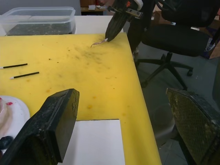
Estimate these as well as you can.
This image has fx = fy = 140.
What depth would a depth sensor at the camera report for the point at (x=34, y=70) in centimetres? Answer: Depth: 26.7 centimeters.
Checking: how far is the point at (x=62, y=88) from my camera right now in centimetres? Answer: Looks like 23.3 centimeters.
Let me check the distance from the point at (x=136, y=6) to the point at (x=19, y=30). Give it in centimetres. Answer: 33.1 centimeters or so.
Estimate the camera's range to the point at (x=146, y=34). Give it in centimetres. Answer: 102.8 centimeters.
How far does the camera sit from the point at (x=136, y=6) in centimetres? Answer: That's 31.2 centimeters.
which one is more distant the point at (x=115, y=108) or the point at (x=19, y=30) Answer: The point at (x=19, y=30), I'd say.
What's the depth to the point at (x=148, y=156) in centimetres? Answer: Depth: 15.3 centimeters.
